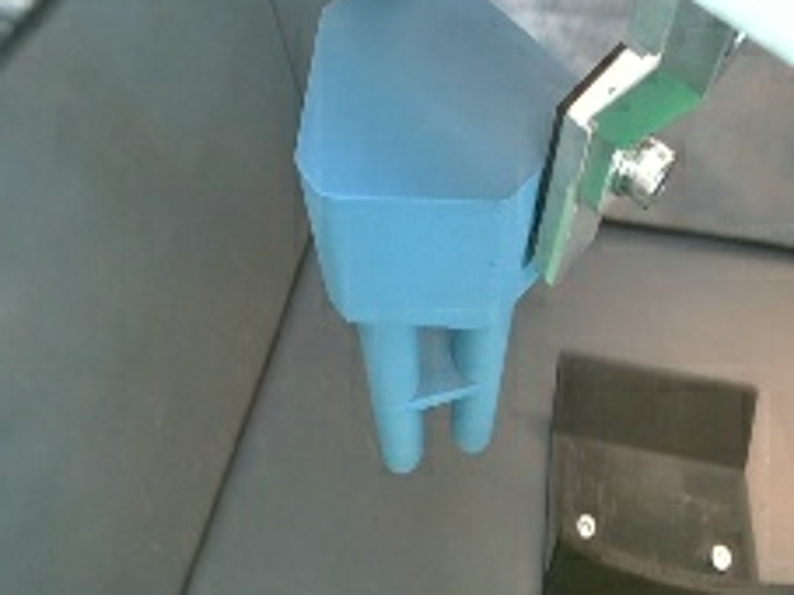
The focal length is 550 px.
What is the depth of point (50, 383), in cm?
29.7
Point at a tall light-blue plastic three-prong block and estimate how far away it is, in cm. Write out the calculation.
Pixel: (424, 131)
Edges: (305, 189), (531, 234)
Size in the image = √((531 − 305)² + (234 − 189)²) = 230 px
Physical size ≈ 6.1 cm
Depth = focal length × physical size / size in the image = 550 × 6.1 / 230 = 14.6 cm
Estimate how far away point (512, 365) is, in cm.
39.2
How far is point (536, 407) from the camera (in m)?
0.374
